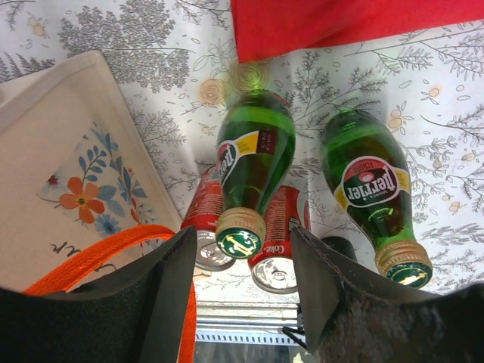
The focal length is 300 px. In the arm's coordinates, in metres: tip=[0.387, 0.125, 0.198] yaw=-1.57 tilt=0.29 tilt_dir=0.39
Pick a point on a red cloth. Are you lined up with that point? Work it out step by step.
Red cloth: at (273, 28)
Spot straight below the gripper: (253, 165)
Offset right in the picture ≈ 0.005 m
Offset up in the picture ≈ 0.066 m
Picture right, in the arm's axes = (cos(yaw), sin(yaw)) = (cos(-1.57), sin(-1.57)) = (0.001, -1.000)
Picture up, in the arm's axes = (-sin(yaw), cos(yaw)) = (1.000, 0.001)
Move = offset right × picture right + offset up × picture up = 0.005 × (0.001, -1.000) + 0.066 × (1.000, 0.001) = (0.066, -0.005) m
Goal = tip + move = (0.387, 0.125) + (0.066, -0.005) = (0.453, 0.120) m
Length of the move = √(0.066² + (-0.005)²) = 0.066 m
Lined up (within 0.02 m)? 0.066 ≥ 0.02, so no
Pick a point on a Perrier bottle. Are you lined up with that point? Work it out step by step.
Perrier bottle: at (365, 169)
Spot straight below the gripper: (253, 165)
Offset right in the picture ≈ 0.079 m
Offset up in the picture ≈ -0.013 m
Picture right, in the arm's axes = (cos(yaw), sin(yaw)) = (cos(-1.57), sin(-1.57)) = (0.001, -1.000)
Picture up, in the arm's axes = (-sin(yaw), cos(yaw)) = (1.000, 0.001)
Move = offset right × picture right + offset up × picture up = 0.079 × (0.001, -1.000) + (-0.013) × (1.000, 0.001) = (-0.013, -0.079) m
Goal = tip + move = (0.387, 0.125) + (-0.013, -0.079) = (0.374, 0.046) m
Length of the move = √((-0.013)² + (-0.079)²) = 0.080 m
Lined up (within 0.02 m)? 0.080 ≥ 0.02, so no
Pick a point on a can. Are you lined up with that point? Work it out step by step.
Can: at (206, 208)
Spot straight below the gripper: (253, 165)
Offset right in the picture ≈ -0.048 m
Offset up in the picture ≈ -0.076 m
Picture right, in the arm's axes = (cos(yaw), sin(yaw)) = (cos(-1.57), sin(-1.57)) = (0.001, -1.000)
Picture up, in the arm's axes = (-sin(yaw), cos(yaw)) = (1.000, 0.001)
Move = offset right × picture right + offset up × picture up = -0.048 × (0.001, -1.000) + (-0.076) × (1.000, 0.001) = (-0.076, 0.048) m
Goal = tip + move = (0.387, 0.125) + (-0.076, 0.048) = (0.311, 0.173) m
Length of the move = √((-0.076)² + 0.048²) = 0.090 m
Lined up (within 0.02 m)? 0.090 ≥ 0.02, so no
